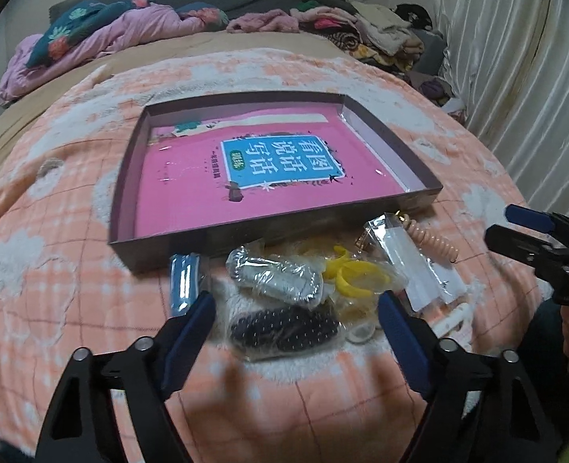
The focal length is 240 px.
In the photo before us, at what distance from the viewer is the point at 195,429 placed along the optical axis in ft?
0.353

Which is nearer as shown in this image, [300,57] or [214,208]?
[214,208]

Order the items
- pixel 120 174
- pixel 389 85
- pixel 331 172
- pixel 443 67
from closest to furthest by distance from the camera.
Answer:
1. pixel 120 174
2. pixel 331 172
3. pixel 389 85
4. pixel 443 67

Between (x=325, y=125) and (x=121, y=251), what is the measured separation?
30.3 cm

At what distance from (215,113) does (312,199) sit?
0.636 ft

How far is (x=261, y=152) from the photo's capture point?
10.10 inches

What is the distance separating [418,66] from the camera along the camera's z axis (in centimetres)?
130.0

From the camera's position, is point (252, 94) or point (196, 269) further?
point (252, 94)

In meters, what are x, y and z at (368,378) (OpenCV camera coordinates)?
(0.057, 0.103, 0.141)

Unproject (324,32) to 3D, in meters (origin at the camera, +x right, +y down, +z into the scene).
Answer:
(0.242, -1.302, 1.192)

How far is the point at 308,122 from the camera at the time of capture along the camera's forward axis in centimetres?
32.6

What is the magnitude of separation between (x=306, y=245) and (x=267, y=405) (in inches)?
4.99

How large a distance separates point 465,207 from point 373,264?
209 mm

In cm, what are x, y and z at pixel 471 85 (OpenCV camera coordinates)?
(129.0, -102.9, 109.1)

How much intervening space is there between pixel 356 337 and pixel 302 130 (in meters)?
0.260

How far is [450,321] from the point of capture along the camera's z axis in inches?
5.75

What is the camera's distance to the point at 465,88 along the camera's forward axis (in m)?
1.153

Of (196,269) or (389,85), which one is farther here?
(389,85)

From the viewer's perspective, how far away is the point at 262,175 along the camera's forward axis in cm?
23.5

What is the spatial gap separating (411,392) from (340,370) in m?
0.063

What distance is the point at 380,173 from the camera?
271 millimetres

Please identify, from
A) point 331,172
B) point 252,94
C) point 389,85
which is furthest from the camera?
point 389,85

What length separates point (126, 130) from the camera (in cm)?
27.0
